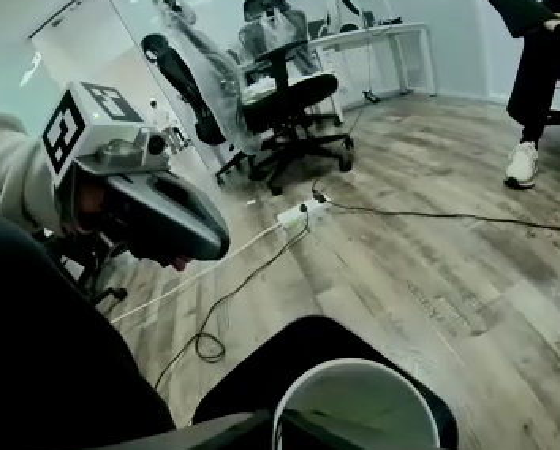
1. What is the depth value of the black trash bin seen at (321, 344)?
Close to 24.0 centimetres.
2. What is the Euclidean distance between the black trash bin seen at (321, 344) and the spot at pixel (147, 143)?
Close to 26.4 centimetres.
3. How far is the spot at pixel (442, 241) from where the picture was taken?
60.9 centimetres.
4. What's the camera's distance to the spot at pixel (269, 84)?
The depth is 116.4 centimetres.
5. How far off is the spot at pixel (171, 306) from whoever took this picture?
It's 82.2 centimetres away.
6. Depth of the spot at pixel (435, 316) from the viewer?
Approximately 43.7 centimetres.
